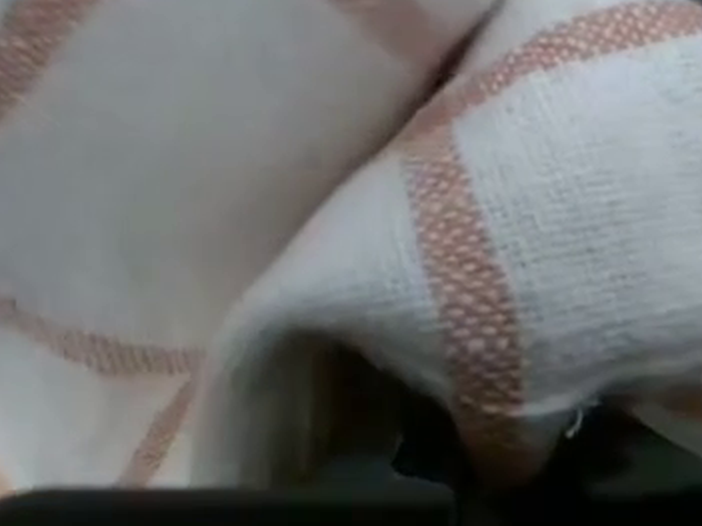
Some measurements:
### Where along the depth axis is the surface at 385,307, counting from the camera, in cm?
7.1 cm

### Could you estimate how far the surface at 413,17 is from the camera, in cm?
8.7 cm

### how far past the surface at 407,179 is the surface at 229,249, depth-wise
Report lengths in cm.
2.6 cm

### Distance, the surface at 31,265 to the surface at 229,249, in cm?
3.2 cm

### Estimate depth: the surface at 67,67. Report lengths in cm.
9.4 cm

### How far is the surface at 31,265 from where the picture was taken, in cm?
10.7 cm

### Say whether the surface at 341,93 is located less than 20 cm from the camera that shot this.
yes

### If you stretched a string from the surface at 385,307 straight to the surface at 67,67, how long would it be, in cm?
5.9 cm

